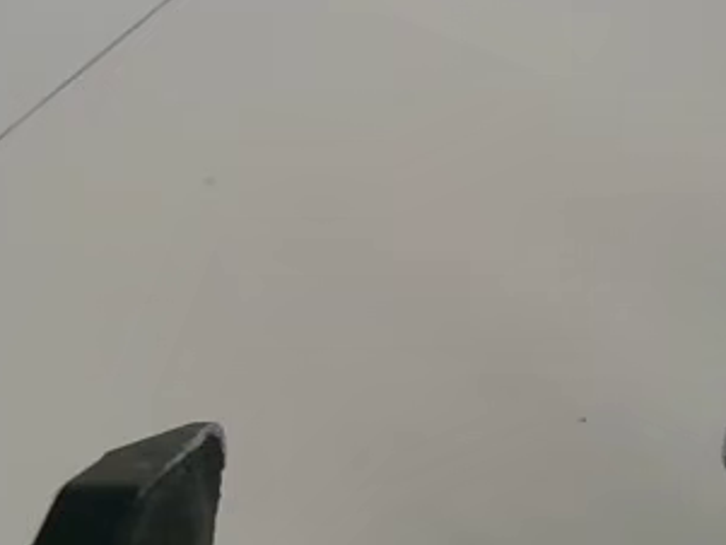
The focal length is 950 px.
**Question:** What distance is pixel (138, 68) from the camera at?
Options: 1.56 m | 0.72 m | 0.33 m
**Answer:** 0.33 m

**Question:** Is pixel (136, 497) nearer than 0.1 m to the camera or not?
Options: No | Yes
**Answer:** Yes

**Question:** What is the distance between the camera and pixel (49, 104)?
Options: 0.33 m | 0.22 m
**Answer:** 0.33 m

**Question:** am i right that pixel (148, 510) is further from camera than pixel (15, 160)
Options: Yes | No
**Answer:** No

